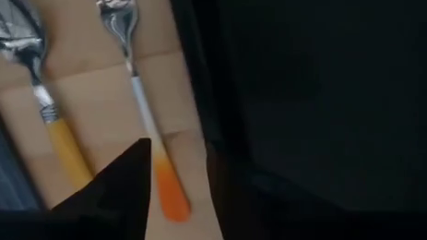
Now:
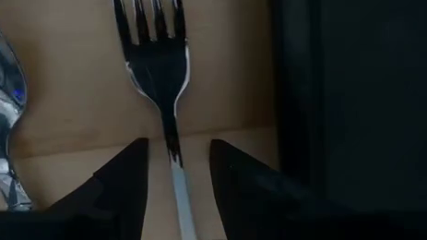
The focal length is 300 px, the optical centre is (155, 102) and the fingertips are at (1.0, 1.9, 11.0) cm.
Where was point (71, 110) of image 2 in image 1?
[74, 47]
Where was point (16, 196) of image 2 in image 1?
[47, 107]
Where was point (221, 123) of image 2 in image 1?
[159, 47]
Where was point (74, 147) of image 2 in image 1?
[78, 71]
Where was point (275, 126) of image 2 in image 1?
[182, 51]
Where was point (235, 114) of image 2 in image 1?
[167, 41]
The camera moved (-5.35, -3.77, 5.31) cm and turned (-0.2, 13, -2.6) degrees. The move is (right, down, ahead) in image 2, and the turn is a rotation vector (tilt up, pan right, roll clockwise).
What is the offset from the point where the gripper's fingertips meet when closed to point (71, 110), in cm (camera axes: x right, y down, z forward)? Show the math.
In image 1: (74, 47)
Lens distortion: small
Corrected for the turn = (74, 47) rotated by (0.2, -13, 2.6) degrees = (-2, 35)
Shift in y = 35 − 110 = -75 px
Pixels from centre = 35 − 102 = -67 px
Depth = (focal length × move down − pixels from centre × move ahead) ÷ shift = (300 × (-3.77) − (-67) × 5.31) ÷ (-75) = (-1131 − (-355.77)) ÷ (-75) = -775.23 ÷ (-75) = 10.3 cm
Right of the camera = (x − centre x) × depth ÷ focal length = (71 − 155) × 10.3 ÷ 300 = -2.9 cm
Down from the camera = (y − centre y) × depth ÷ focal length = (110 − 102) × 10.3 ÷ 300 = 0.3 cm
From the fingertips = (right, down, depth) − fingertips = (-2.9, 0.3, 10.3) − (1.0, 1.9, 11.0) = (-3.9, -1.6, -0.7) cm
Is that point where the fingertips would close? maybe
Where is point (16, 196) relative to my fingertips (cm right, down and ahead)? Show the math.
In image 1: (47, 107)
Lens distortion: small
Corrected for the turn = (47, 107) rotated by (0.2, -13, 2.6) degrees = (-38, 99)
Shift in y = 99 − 196 = -97 px
Pixels from centre = 99 − 102 = -3 px
Depth = (focal length × move down − pixels from centre × move ahead) ÷ shift = (300 × (-3.77) − (-3) × 5.31) ÷ (-97) = (-1131 − (-15.93)) ÷ (-97) = -1115.07 ÷ (-97) = 11.5 cm
Right of the camera = (x − centre x) × depth ÷ focal length = (16 − 155) × 11.5 ÷ 300 = -5.3 cm
Down from the camera = (y − centre y) × depth ÷ focal length = (196 − 102) × 11.5 ÷ 300 = 3.6 cm
From the fingertips = (right, down, depth) − fingertips = (-5.3, 3.6, 11.5) − (1.0, 1.9, 11.0) = (-6.3, 1.7, 0.5) cm
Is that point where the fingertips would close? no
